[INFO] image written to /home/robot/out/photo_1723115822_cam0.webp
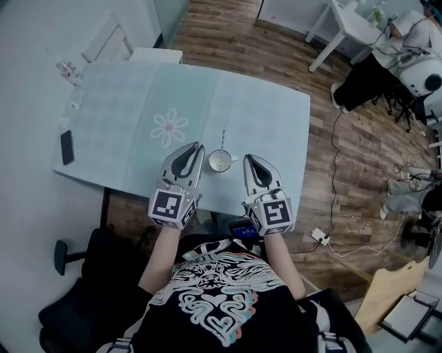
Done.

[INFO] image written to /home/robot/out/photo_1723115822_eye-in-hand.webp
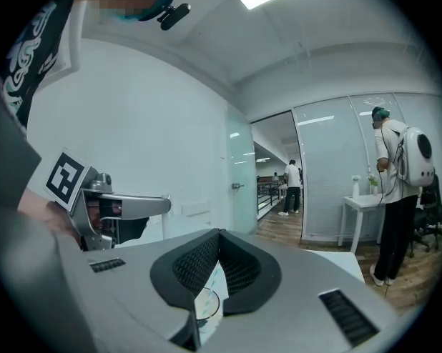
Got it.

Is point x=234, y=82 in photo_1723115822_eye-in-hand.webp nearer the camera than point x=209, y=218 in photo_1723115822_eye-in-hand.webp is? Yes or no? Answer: no
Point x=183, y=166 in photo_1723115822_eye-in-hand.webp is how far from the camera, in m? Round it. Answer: 1.0 m
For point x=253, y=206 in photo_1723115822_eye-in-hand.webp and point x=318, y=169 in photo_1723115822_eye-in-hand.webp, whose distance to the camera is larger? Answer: point x=253, y=206 in photo_1723115822_eye-in-hand.webp
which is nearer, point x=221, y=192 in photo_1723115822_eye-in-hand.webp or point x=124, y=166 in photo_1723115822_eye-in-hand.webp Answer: point x=124, y=166 in photo_1723115822_eye-in-hand.webp
